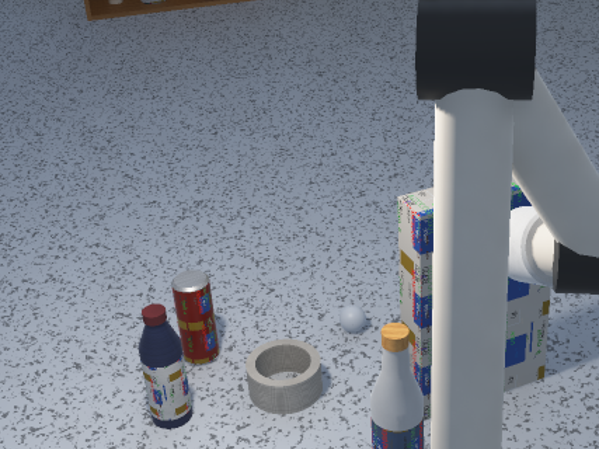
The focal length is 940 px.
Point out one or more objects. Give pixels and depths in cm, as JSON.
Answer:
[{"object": "bottle", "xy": [164, 369], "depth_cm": 120.1}]

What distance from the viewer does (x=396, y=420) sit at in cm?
104.2

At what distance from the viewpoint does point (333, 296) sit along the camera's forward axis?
148.7 centimetres

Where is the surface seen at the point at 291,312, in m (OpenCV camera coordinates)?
(-0.013, 0.135, 1.459)

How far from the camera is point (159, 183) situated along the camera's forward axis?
1.871 metres

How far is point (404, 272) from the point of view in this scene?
1.156 m

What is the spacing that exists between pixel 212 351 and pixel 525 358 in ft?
1.435

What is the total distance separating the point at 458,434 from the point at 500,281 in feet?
0.397

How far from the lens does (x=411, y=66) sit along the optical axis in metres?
2.320

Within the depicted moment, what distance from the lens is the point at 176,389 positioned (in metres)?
1.223

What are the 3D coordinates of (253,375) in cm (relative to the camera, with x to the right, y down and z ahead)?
(-6.1, 20.1, 125.8)

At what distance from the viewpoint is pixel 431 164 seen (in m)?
1.856

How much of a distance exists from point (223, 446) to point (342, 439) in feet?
0.502

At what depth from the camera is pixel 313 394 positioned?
126.5 centimetres
